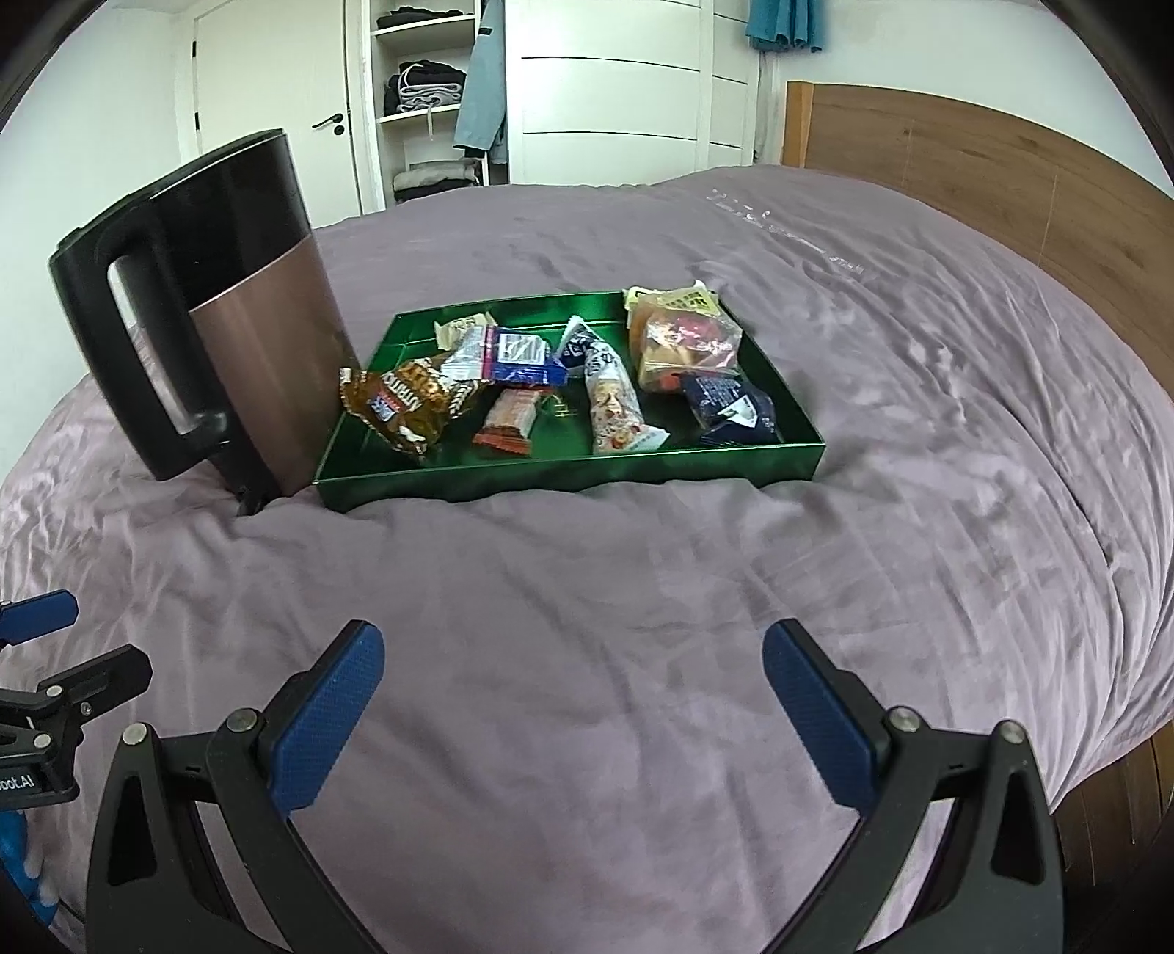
If the dark blue packet seen at 729,408 and the blue-and-white packet seen at 517,357 swapped places, which one would move leftward in the picture, the dark blue packet seen at 729,408 or the blue-and-white packet seen at 517,357?
A: the dark blue packet
B: the blue-and-white packet
Answer: A
Select false or true: the tall copper-and-black kettle is to the right of the dark blue packet seen at 729,408.
A: false
B: true
Answer: A
Starting above the brown packet seen at 400,401, does the gripper need to move left in the image to reach the tall copper-and-black kettle?
A: yes
B: no
Answer: A
Mirror this picture across its horizontal midline: is the brown packet seen at 400,401 now left or right of centre?
A: left
B: right
Answer: A
